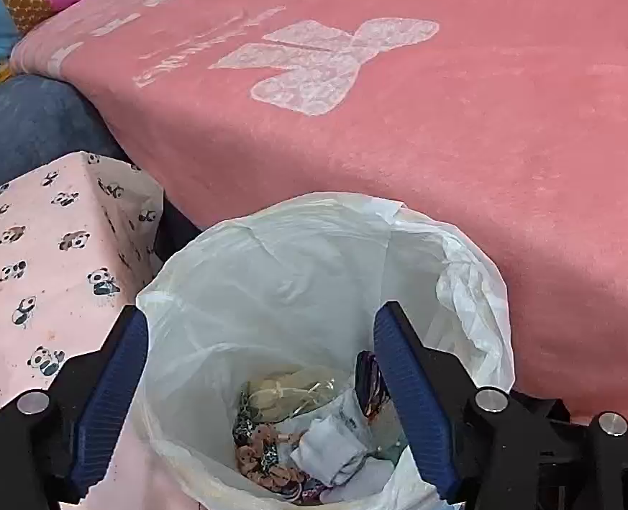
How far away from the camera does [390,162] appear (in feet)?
1.17

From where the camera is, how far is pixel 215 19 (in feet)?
2.27

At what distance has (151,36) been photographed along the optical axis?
0.68 metres

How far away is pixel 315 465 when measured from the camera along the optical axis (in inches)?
14.77

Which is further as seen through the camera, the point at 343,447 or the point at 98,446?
the point at 343,447

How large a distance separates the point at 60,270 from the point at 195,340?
15.5 cm

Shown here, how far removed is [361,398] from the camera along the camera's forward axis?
44.1cm

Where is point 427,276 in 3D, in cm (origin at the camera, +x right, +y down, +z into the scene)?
(8.9, 1.8, 34.1)

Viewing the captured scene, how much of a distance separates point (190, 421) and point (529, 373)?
29.1cm

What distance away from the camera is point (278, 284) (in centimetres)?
41.1

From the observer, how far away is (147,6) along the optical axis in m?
0.83

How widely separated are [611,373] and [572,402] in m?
0.07

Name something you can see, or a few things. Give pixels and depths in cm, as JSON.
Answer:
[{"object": "pink blanket", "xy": [511, 152], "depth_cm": 34.2}, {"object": "white plastic bag", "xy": [295, 267], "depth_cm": 40.4}]

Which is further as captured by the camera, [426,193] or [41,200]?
[41,200]

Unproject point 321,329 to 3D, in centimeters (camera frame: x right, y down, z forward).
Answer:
(0.9, 7.8, 46.3)

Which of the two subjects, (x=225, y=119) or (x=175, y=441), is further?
(x=225, y=119)

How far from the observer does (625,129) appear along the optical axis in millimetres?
332

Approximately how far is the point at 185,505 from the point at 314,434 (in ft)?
0.58
